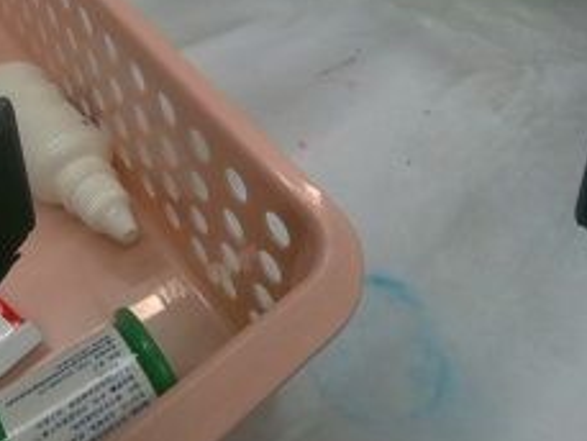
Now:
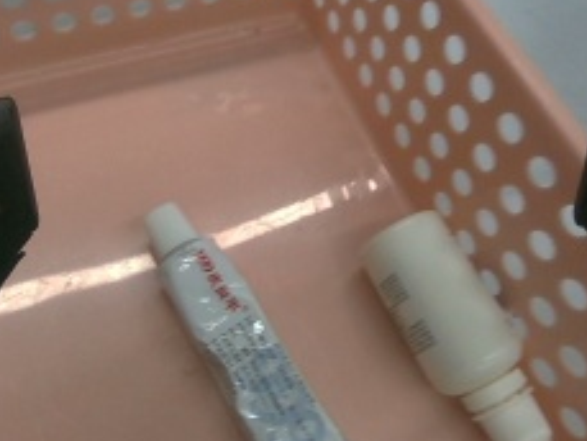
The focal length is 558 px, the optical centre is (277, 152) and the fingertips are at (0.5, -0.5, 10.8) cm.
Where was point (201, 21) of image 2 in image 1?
out of view
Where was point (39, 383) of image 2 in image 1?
out of view
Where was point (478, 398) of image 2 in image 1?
[59, 184]
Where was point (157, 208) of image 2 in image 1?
out of view
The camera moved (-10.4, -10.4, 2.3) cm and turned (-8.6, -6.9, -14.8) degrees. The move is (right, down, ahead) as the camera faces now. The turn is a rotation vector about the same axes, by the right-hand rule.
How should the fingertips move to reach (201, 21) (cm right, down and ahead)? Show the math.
Same point in image 1: out of view, so can't triangulate
Depth by eye ≈ 23.8 cm
Right of the camera = (x − centre x) × depth / focal length = (201 − 277) × 23.8 / 558 = -3.2 cm
Down from the camera = (y − centre y) × depth / focal length = (21 − 152) × 23.8 / 558 = -5.6 cm
Offset = (right, down, depth) − fingertips = (-3.2, -5.6, 23.8) − (0.5, -0.5, 10.8) = (-3.7, -5.1, 13.0) cm
Between the fingers? no
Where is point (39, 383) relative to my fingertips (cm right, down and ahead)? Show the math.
Same point in image 1: out of view, so can't triangulate
Depth by eye ≈ 16.9 cm
Right of the camera = (x − centre x) × depth / focal length = (39 − 277) × 16.9 / 558 = -7.2 cm
Down from the camera = (y − centre y) × depth / focal length = (383 − 152) × 16.9 / 558 = 7.0 cm
Offset = (right, down, depth) − fingertips = (-7.2, 7.0, 16.9) − (0.5, -0.5, 10.8) = (-7.7, 7.5, 6.1) cm
Between the fingers? no
